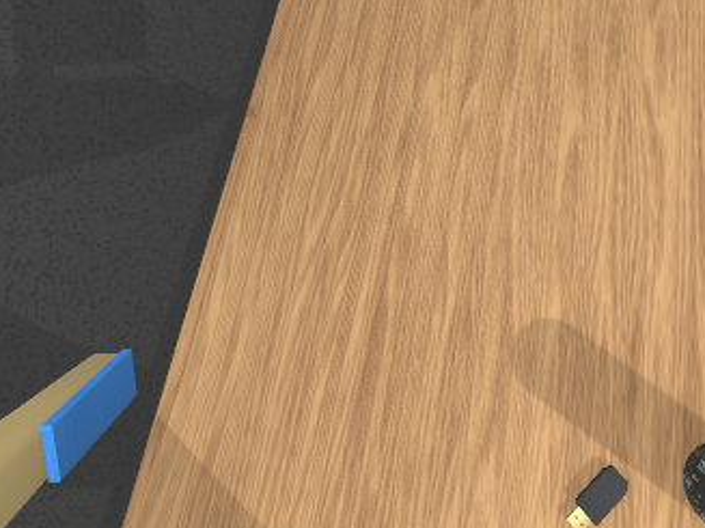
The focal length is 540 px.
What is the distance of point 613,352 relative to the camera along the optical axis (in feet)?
1.267

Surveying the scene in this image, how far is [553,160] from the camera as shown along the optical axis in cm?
42.5

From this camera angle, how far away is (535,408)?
40.2 centimetres

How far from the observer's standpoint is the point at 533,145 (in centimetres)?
43.4

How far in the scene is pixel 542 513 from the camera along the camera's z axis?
0.390m

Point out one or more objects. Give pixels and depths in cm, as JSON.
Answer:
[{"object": "plug", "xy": [598, 498], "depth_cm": 36.8}]

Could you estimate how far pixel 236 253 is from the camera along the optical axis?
0.523 m

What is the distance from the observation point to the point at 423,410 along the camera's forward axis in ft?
1.422
